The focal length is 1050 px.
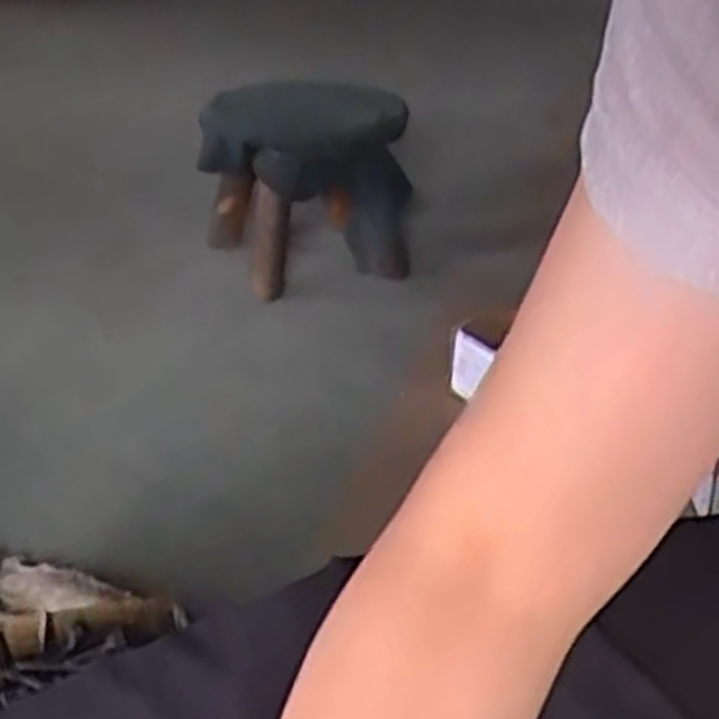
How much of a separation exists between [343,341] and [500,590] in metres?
1.07

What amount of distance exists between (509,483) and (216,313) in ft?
3.20

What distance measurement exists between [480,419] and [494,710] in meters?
0.10

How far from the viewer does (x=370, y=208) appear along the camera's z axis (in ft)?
4.87

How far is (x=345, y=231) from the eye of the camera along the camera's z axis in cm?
146.7

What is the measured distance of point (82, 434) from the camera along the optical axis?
4.554 ft

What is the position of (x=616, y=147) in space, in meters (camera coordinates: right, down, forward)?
(0.070, -0.058, 0.288)

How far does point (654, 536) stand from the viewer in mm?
351

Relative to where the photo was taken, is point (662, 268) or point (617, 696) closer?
point (662, 268)

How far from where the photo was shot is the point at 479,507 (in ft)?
1.10

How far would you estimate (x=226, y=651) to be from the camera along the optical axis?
0.48m

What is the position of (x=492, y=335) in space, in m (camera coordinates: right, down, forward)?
(0.148, -0.027, 1.170)

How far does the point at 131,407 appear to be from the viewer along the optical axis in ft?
4.73

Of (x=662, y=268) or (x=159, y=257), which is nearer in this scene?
(x=662, y=268)

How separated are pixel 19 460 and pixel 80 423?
104mm

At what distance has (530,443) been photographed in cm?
32.6

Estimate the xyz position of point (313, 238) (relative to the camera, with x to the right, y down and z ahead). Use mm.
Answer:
(-66, -171, 1480)

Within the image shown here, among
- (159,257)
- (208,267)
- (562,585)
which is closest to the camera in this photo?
(562,585)

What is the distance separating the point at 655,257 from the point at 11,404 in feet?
3.64

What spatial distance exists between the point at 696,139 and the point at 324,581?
0.29m

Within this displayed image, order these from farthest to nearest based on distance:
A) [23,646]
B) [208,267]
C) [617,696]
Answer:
1. [208,267]
2. [23,646]
3. [617,696]

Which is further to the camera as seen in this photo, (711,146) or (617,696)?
(617,696)

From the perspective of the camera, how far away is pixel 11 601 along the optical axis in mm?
843
